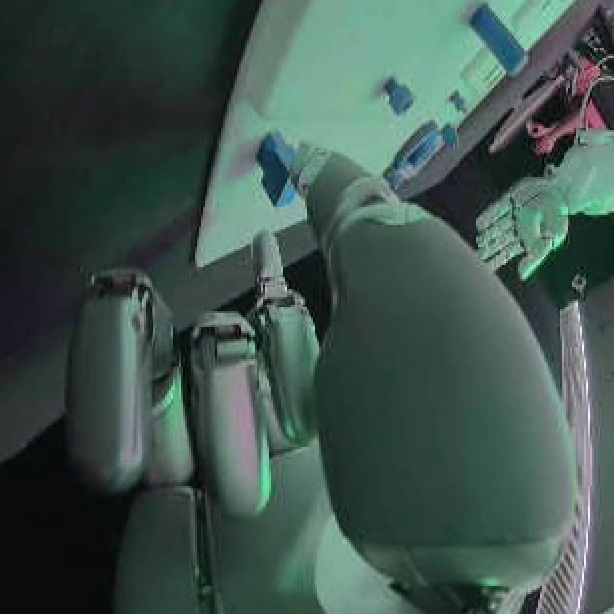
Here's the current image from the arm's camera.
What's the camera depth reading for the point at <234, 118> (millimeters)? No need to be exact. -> Estimated at 99 millimeters.
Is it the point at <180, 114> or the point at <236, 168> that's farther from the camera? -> The point at <236, 168> is farther.
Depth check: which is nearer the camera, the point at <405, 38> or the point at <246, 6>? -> The point at <246, 6> is closer to the camera.
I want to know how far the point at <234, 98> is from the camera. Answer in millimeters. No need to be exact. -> Looks like 92 millimeters.
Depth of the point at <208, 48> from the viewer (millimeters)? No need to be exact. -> Its depth is about 71 millimeters.
